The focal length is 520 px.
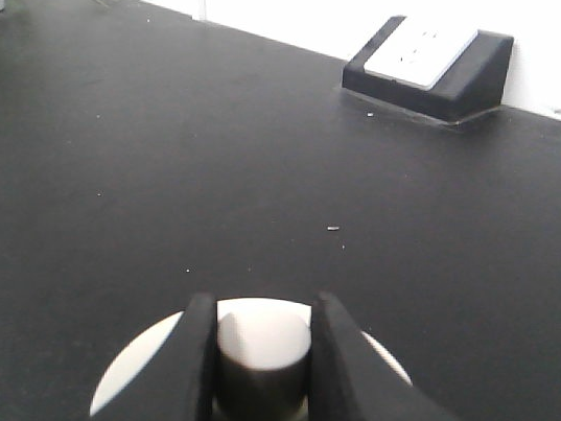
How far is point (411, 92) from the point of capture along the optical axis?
0.52 m

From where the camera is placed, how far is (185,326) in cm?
10.0

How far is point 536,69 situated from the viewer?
1.672 ft

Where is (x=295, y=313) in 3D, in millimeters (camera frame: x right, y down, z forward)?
(4, 25, 127)

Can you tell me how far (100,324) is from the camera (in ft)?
0.87

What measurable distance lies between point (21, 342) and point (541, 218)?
1.068ft

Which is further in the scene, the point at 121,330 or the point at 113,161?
the point at 113,161

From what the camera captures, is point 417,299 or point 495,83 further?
point 495,83

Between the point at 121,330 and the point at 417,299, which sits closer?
the point at 121,330

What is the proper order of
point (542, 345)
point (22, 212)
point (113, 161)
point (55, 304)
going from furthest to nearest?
point (113, 161) → point (22, 212) → point (55, 304) → point (542, 345)

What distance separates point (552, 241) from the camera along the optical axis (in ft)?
1.09

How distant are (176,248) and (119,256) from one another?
3.5 centimetres

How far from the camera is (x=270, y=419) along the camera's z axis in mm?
118

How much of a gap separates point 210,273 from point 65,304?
8.1 centimetres

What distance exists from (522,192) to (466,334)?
16.7 centimetres

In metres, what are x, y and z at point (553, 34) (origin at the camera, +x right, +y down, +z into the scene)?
(0.251, -0.162, 0.487)

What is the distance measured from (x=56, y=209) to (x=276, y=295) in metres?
0.18

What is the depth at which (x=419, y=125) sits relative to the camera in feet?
1.63

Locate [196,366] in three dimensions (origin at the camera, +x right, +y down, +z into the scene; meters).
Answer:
(-0.014, 0.026, 0.088)

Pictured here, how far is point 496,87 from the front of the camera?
525 millimetres

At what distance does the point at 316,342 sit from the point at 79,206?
302 mm

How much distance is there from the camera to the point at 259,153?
446 millimetres

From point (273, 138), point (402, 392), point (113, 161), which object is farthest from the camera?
point (273, 138)
